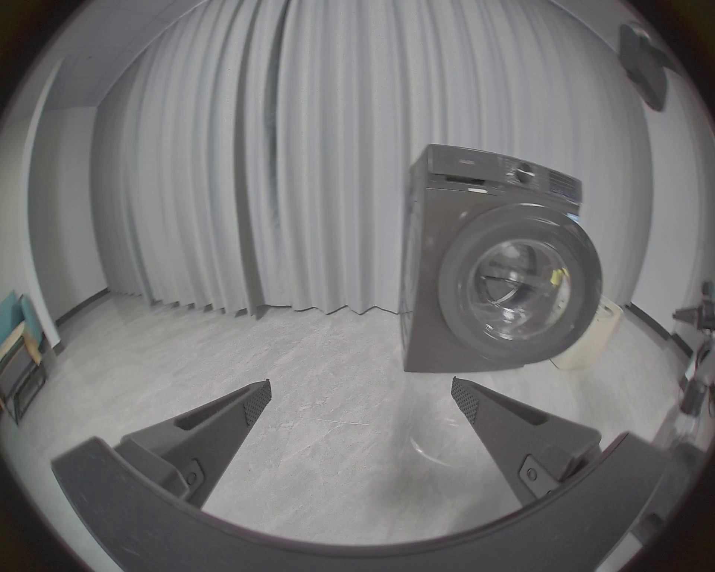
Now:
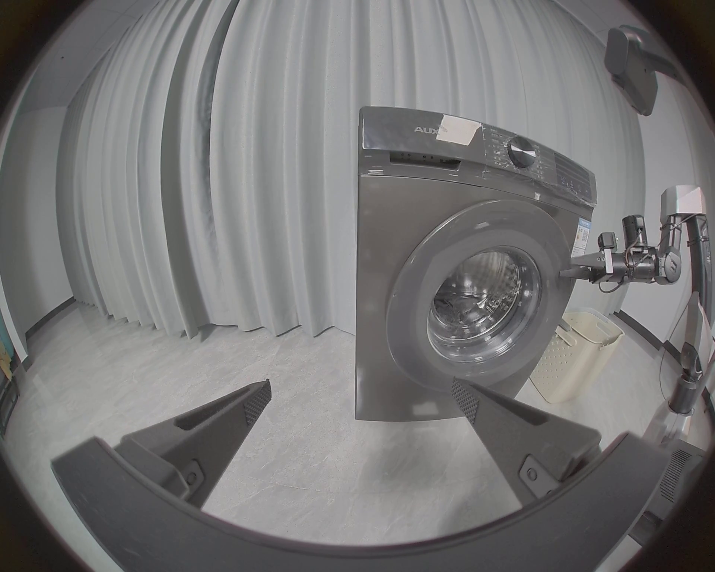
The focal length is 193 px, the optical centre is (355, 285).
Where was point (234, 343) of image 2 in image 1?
[290, 320]
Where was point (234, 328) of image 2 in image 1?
[287, 308]
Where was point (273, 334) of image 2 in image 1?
[324, 313]
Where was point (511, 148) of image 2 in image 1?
[517, 170]
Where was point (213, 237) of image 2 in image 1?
[277, 228]
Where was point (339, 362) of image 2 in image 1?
[384, 333]
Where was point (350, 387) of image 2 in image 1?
[396, 350]
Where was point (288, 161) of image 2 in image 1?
[345, 167]
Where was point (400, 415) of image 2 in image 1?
[441, 366]
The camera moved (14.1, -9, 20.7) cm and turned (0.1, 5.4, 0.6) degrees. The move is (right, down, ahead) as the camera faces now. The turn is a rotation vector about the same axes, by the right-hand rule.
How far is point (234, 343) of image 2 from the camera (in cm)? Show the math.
Match in image 1: (290, 320)
Lens distortion: too large to triangulate
Depth by eye ≈ 93.8 cm
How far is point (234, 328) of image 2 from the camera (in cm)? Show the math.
Match in image 1: (287, 308)
Lens distortion: too large to triangulate
Depth by eye ≈ 105.6 cm
